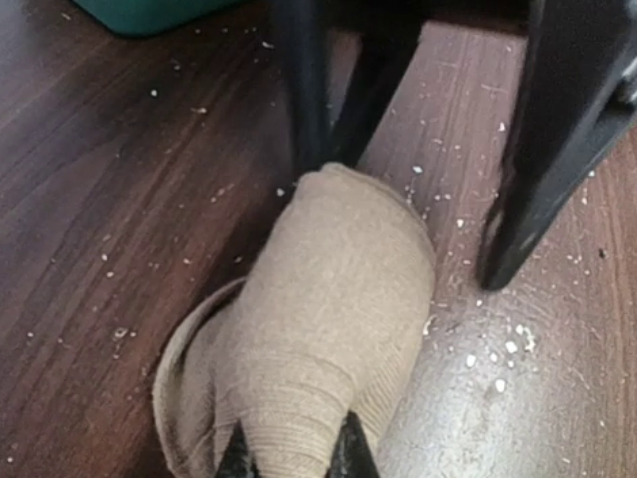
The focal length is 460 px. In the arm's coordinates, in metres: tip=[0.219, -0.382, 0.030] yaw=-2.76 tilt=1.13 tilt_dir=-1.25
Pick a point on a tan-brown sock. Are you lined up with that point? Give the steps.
Tan-brown sock: pixel (317, 339)
Spot straight below the gripper: (297, 432)
Gap right in the image ≈ 0.002 m
Gap up in the image ≈ 0.015 m
Image right, in the arm's axes = (cos(yaw), sin(yaw)) = (cos(-2.76), sin(-2.76)) = (-0.928, -0.372)
Image up, in the arm's axes = (-sin(yaw), cos(yaw)) = (0.372, -0.928)
Move = gap right · image right + gap up · image up = 0.002 · (-0.928, -0.372) + 0.015 · (0.372, -0.928) = (0.004, -0.015) m
Target = tip + move = (0.219, -0.382) + (0.004, -0.015) = (0.223, -0.397) m
Length of the move = √(0.004² + (-0.015)²) = 0.016 m
Lined up (within 0.02 m)? 0.016 < 0.02, so yes
